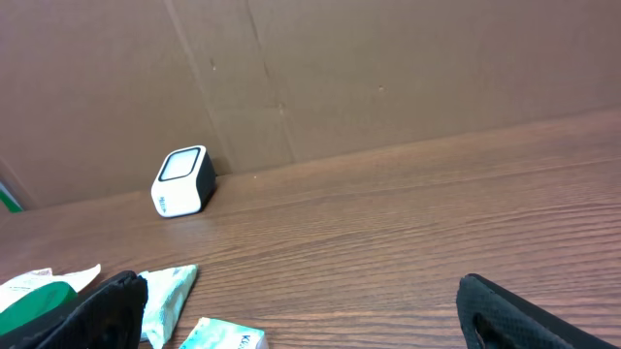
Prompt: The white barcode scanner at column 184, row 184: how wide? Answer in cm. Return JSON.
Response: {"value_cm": 12.0}

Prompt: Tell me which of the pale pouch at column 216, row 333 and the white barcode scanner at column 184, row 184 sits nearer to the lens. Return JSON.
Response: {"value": "pale pouch"}

